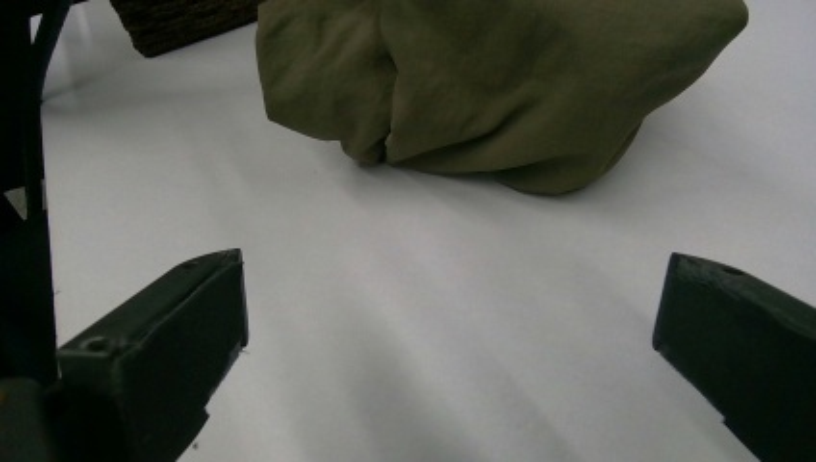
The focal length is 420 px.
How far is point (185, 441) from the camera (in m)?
0.07
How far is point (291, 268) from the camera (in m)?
0.18
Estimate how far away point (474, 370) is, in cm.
14.3
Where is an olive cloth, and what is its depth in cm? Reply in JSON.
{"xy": [501, 87], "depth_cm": 15.2}
